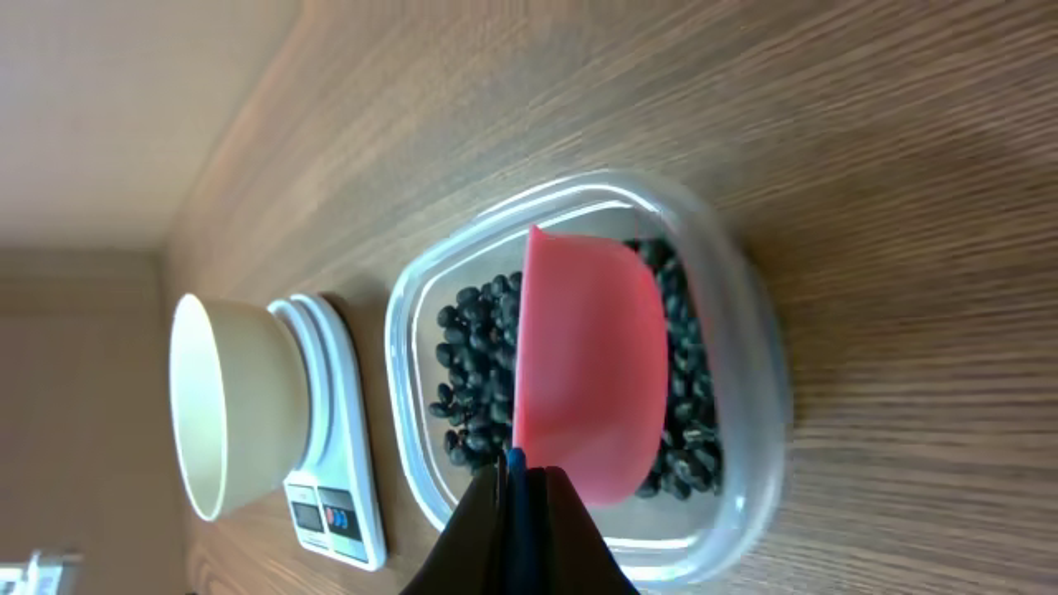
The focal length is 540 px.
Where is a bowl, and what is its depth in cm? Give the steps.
Location: (237, 371)
Edges: (239, 303), (239, 506)
Apparent size = 506 − 303 = 203 px
Actual size ≈ 14.1 cm
Depth = focal length × actual size ÷ apparent size = 540 × 14.1 ÷ 203 = 37.5 cm
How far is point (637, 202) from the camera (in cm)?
14.0
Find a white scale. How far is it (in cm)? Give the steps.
Location: (328, 486)
Edges: (300, 294), (341, 560)
Apparent size = √((341 − 300)² + (560 − 294)²) = 269 px
Actual size ≈ 21.6 cm
Depth = focal length × actual size ÷ apparent size = 540 × 21.6 ÷ 269 = 43.4 cm
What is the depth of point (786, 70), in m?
0.18
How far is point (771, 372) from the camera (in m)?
0.13
